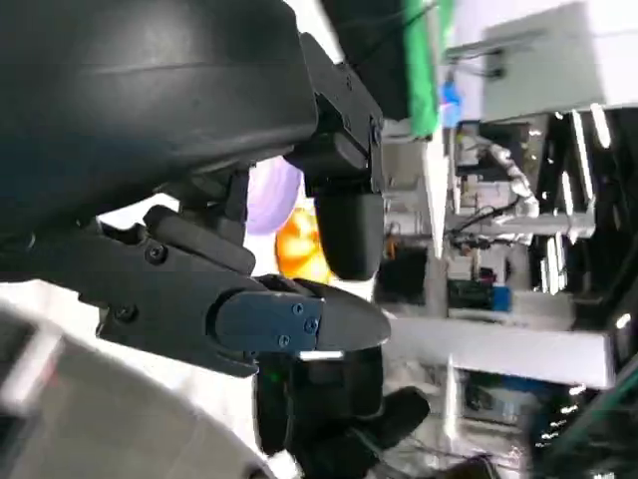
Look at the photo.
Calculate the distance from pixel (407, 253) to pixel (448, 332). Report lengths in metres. 0.76
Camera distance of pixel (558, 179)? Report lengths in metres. 4.27
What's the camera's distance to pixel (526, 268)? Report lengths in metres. 4.49
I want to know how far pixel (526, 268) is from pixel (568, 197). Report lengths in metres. 0.90
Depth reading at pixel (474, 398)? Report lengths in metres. 4.08
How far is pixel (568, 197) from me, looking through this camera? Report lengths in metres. 4.21
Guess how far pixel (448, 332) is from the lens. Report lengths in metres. 2.99
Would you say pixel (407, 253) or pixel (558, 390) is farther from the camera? pixel (558, 390)
